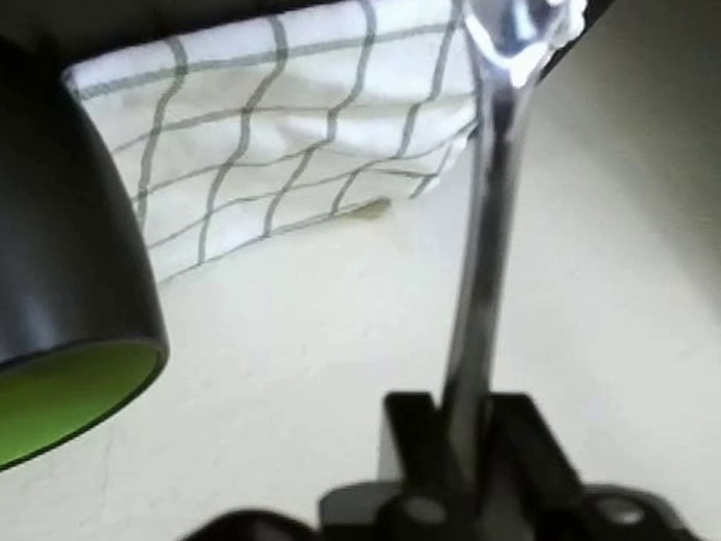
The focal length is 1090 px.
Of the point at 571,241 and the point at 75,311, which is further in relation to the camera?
the point at 571,241

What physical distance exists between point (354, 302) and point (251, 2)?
0.647 ft

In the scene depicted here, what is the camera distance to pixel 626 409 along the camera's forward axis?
57.3cm

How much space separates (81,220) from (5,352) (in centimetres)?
4.2

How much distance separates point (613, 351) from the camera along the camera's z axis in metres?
0.58

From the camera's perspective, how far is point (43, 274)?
244 millimetres

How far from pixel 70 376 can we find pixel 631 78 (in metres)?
0.49

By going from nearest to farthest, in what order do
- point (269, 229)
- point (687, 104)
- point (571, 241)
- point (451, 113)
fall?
point (451, 113) → point (269, 229) → point (571, 241) → point (687, 104)

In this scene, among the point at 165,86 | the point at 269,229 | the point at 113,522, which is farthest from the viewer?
the point at 269,229

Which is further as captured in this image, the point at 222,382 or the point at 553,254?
the point at 553,254

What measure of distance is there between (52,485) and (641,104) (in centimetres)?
41.7

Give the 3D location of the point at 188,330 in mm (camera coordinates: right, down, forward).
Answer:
(-77, 27, 480)

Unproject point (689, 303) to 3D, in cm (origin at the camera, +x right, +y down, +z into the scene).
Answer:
(17.9, 1.9, 62.1)

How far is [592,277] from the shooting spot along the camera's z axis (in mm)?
600

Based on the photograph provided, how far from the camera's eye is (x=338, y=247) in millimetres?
539

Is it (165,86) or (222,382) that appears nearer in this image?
(165,86)

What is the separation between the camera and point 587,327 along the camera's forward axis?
0.58m

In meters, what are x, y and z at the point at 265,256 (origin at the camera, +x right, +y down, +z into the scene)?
(-0.046, -0.007, 0.517)

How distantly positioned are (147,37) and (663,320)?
1.181 feet

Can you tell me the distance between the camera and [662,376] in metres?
0.59

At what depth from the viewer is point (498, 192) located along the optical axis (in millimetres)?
155

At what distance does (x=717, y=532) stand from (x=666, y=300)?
0.416ft

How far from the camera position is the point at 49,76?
0.29 m
